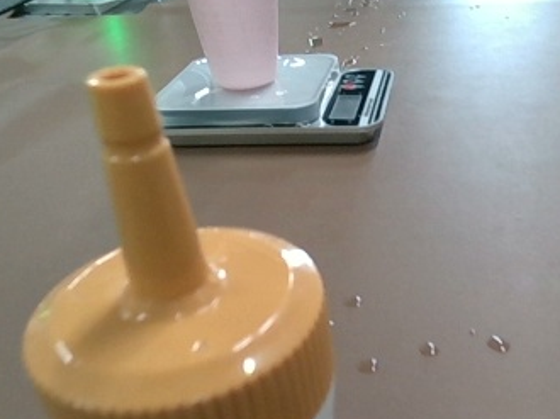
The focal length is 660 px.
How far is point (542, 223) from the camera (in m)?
0.431
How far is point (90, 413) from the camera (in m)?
0.089
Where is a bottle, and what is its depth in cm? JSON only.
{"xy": [180, 351], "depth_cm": 9.1}
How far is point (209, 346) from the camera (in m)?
0.091
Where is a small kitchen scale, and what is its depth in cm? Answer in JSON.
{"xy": [316, 102], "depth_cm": 54.0}
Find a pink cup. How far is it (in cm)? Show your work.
Location: (233, 4)
Edge pixels: (197, 29), (277, 29)
Span in pixels = 277 - 197 = 80 px
Physical span ~ 6.4 cm
Depth = focal length * physical span / span in pixels = 660 * 6.4 / 80 = 52.8 cm
